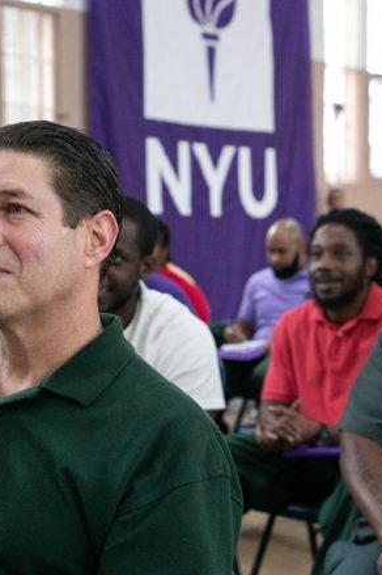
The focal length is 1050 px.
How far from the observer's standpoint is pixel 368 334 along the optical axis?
3.26 metres

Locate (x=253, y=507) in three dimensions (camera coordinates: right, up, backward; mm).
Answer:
(190, -675, -3235)

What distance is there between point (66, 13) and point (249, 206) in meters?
2.68

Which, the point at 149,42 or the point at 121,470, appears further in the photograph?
the point at 149,42

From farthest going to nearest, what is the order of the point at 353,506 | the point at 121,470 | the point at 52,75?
the point at 52,75, the point at 353,506, the point at 121,470

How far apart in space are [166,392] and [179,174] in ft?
26.5

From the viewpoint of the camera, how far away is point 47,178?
134 cm

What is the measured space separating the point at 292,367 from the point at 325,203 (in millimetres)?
7945

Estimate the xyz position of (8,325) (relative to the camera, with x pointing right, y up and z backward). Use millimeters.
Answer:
(-235, -49, -1338)

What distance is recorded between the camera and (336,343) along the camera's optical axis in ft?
10.8

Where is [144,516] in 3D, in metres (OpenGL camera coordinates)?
(-0.05, -0.26, -1.18)

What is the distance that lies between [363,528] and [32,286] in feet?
4.36

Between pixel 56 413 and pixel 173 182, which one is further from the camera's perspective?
pixel 173 182

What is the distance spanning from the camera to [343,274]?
3.26 metres

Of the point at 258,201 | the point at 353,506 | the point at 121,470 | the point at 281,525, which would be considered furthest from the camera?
the point at 258,201

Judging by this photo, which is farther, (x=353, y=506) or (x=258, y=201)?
(x=258, y=201)

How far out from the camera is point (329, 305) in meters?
3.29

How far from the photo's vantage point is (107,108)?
8.66 meters

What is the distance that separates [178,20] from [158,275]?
5797 millimetres

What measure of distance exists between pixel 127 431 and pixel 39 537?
0.16 m

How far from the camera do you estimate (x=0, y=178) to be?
52.5 inches

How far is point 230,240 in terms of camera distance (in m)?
9.80

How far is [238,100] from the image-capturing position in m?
9.89
